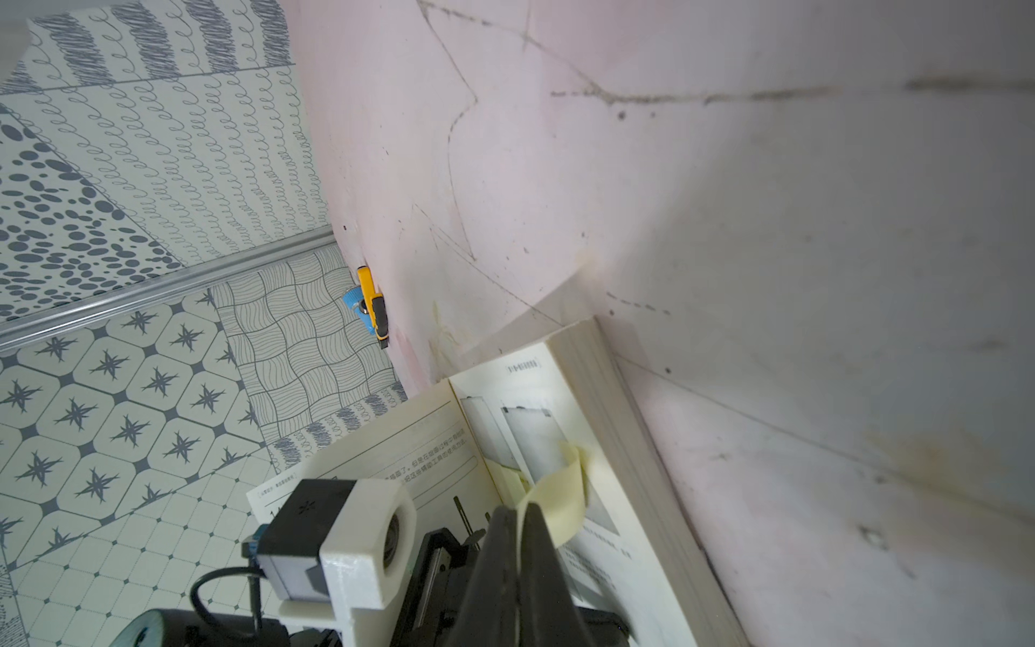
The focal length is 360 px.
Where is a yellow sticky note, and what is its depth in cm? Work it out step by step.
Position in the image: (559, 492)
Edges: (535, 484), (584, 518)
Size in pixels = sqrt((584 - 535)^2 + (518 - 484)^2) = 60 px
Real size ≈ 2.1 cm
Distance = focal length * real size / size in pixels = 360 * 2.1 / 60 = 12.6 cm
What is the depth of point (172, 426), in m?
0.630
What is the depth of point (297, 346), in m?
0.728
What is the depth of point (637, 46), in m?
0.074
